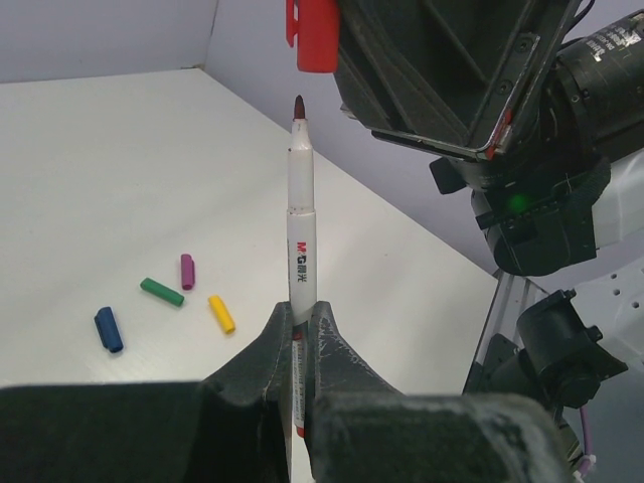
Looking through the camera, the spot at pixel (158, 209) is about 46.5 centimeters away.
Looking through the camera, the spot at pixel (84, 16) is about 59.3 centimeters away.
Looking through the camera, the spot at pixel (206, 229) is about 47.2 centimeters away.
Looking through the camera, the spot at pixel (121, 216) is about 43.4 centimeters away.
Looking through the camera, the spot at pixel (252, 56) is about 77.4 centimeters away.
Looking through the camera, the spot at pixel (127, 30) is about 66.1 centimeters away.
